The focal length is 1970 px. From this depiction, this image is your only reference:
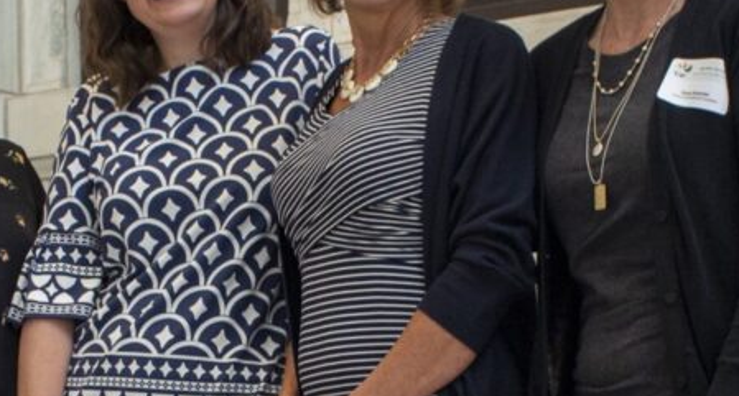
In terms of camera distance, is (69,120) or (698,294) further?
(69,120)

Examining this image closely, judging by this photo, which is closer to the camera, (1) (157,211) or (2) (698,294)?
(2) (698,294)

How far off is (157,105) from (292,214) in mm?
378

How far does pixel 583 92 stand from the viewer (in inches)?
110

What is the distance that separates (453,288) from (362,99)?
39 centimetres

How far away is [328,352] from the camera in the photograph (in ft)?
9.27

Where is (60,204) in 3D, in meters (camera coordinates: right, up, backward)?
(-0.50, -0.01, -3.16)

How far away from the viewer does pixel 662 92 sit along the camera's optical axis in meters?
2.62

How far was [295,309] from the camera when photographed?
2996 mm

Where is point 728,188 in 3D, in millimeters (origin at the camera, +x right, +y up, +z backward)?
(457, 13, -2567)

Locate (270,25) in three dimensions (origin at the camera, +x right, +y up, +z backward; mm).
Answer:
(-164, 288, -3276)

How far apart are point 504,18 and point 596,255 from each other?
12.2 ft

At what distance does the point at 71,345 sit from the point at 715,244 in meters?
1.08

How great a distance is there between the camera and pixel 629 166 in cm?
264

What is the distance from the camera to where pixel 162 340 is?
2.99 metres

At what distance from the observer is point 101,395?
9.87 feet

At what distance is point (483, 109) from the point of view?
280 centimetres

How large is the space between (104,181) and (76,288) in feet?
0.58

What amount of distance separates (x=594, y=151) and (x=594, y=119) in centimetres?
6

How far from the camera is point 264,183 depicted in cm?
305
